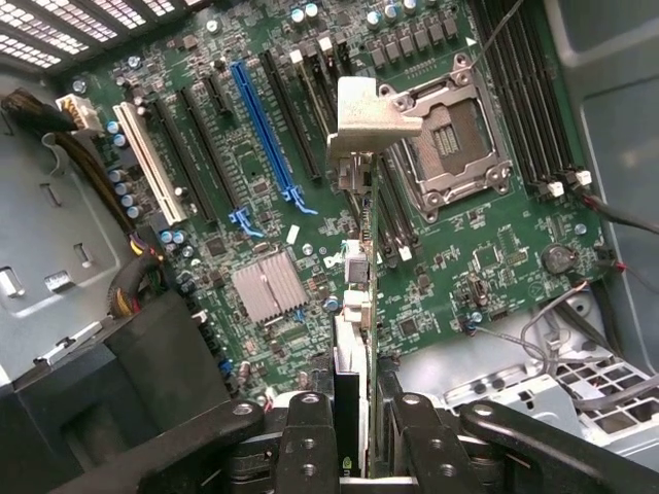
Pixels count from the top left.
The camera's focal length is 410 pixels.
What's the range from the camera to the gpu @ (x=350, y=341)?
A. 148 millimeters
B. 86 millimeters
A. 148 millimeters
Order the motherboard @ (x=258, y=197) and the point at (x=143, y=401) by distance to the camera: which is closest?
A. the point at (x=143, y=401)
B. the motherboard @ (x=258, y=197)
A. the point at (x=143, y=401)
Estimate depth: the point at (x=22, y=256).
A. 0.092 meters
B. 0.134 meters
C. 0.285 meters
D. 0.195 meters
D. 0.195 meters
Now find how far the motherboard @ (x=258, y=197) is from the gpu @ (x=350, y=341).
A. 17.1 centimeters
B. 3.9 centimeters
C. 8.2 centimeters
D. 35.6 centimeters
A. 17.1 centimeters
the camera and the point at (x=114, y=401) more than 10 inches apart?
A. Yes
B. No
B. No
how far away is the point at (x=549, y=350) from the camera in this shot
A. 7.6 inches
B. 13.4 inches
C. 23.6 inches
B. 13.4 inches
